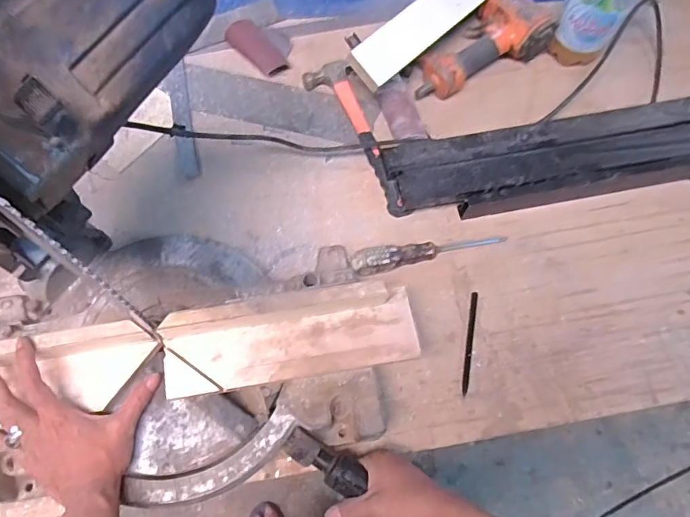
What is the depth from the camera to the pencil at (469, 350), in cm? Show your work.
Opposite edges: (475, 291), (463, 397)
True span across the view ≈ 13.9 cm
Apparent span = √((475 − 463)² + (397 − 291)²) = 107 px
Focal length ≈ 490 px
Depth = focal length × true span / apparent span = 490 × 13.9 / 107 = 63.7 cm
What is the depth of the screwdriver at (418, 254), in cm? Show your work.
Opposite edges: (351, 271), (505, 237)
True span across the view ≈ 21.1 cm
Apparent span = √((505 − 351)² + (271 − 237)²) = 158 px
Depth = focal length × true span / apparent span = 490 × 21.1 / 158 = 65.4 cm
